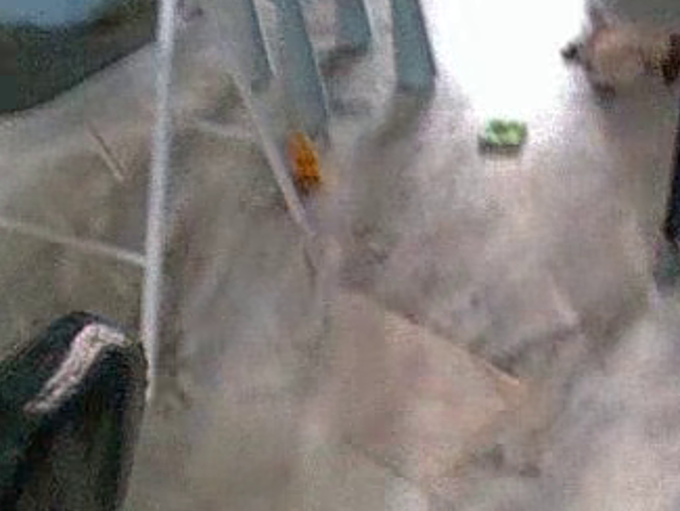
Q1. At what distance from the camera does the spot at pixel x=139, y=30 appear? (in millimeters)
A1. 1104 mm or so.

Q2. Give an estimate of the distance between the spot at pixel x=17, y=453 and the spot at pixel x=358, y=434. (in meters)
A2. Close to 1.019 m.

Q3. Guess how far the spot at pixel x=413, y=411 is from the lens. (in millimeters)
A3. It's roughly 1082 mm from the lens.

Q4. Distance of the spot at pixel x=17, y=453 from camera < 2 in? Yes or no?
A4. No.

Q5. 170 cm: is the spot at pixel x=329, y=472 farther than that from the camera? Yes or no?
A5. No.

